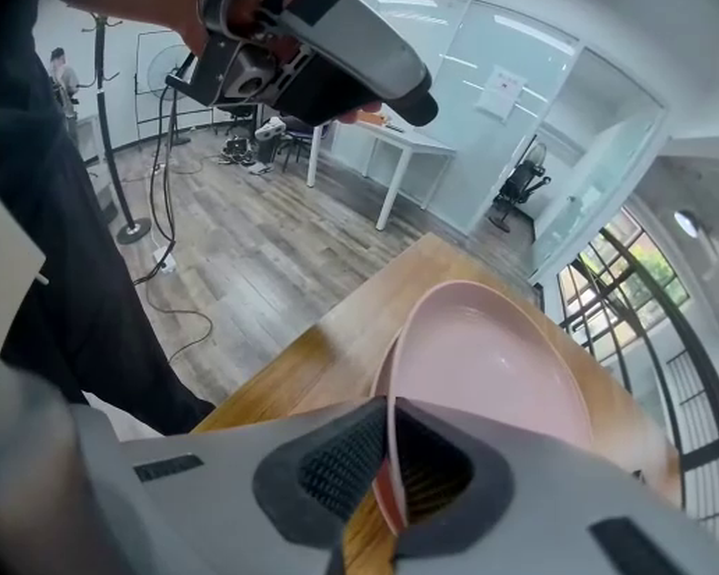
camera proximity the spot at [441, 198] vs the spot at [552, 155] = The spot at [441, 198]
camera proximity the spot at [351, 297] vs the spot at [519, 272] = The spot at [351, 297]
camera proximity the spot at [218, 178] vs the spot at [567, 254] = The spot at [567, 254]
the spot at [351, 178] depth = 2.5m
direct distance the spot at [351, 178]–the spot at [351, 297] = 2.6m
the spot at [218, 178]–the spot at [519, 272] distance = 3.4m
